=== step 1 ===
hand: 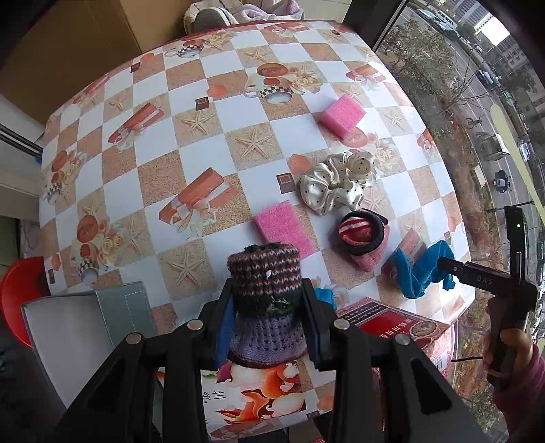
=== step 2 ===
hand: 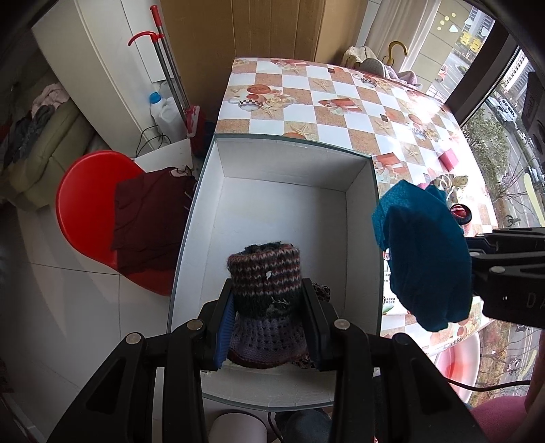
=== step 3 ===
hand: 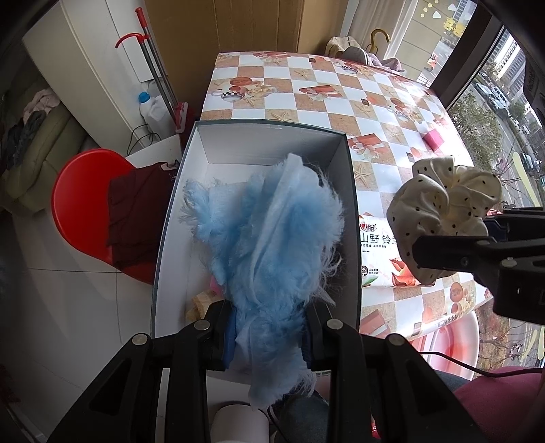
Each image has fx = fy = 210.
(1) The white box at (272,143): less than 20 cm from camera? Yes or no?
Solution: no
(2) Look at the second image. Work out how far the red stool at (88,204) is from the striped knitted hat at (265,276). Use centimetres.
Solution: 59.0
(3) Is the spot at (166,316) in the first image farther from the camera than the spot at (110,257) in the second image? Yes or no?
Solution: no
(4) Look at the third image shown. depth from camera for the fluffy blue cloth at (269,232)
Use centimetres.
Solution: 7.8
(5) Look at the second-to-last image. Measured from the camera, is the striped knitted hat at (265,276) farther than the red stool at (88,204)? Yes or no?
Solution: no
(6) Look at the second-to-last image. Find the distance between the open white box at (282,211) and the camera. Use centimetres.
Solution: 30.7
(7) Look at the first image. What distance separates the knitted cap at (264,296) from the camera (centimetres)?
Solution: 9.3
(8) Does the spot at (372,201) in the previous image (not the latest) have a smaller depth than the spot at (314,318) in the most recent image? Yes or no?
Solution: no
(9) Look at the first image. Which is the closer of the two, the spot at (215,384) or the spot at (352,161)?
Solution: spot at (215,384)
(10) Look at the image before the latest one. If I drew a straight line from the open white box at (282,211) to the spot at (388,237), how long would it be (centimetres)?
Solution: 22.5
